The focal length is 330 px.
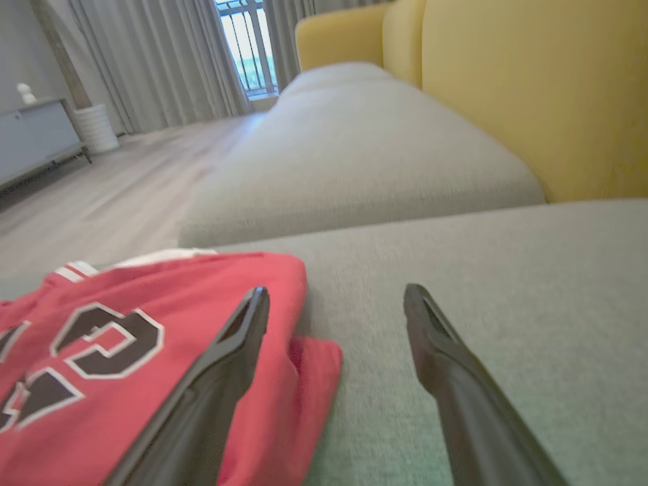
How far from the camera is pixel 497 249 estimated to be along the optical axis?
247mm

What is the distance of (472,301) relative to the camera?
198 millimetres

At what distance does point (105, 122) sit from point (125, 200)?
1573 millimetres

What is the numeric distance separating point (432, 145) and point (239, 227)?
33.2 cm

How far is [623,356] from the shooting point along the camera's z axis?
0.150m

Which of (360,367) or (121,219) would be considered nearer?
(360,367)

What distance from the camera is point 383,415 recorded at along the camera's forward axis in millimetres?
142

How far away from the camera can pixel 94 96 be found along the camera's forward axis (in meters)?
3.005

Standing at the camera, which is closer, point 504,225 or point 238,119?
point 504,225

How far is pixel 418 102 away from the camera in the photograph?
2.801 feet

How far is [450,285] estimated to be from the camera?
0.706 feet

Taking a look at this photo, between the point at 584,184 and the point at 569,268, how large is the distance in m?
0.292

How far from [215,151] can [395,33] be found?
1290 mm

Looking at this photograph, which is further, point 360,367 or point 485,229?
point 485,229

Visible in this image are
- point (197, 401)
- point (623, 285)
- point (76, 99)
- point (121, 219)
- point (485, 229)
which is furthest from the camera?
point (76, 99)

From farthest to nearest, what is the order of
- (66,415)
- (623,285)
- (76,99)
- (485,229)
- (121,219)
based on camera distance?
(76,99)
(121,219)
(485,229)
(623,285)
(66,415)

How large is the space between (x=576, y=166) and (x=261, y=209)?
42.7 centimetres

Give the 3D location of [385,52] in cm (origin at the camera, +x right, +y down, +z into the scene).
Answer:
(38.3, -118.8, 215.2)

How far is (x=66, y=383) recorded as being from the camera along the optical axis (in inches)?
5.58

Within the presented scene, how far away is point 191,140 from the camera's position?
276.9cm

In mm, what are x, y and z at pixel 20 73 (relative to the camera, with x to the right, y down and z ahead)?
(-2231, -1251, 2489)

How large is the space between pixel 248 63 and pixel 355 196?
3.400m

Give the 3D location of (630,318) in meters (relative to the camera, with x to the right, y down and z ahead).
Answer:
(0.166, 0.040, 0.169)
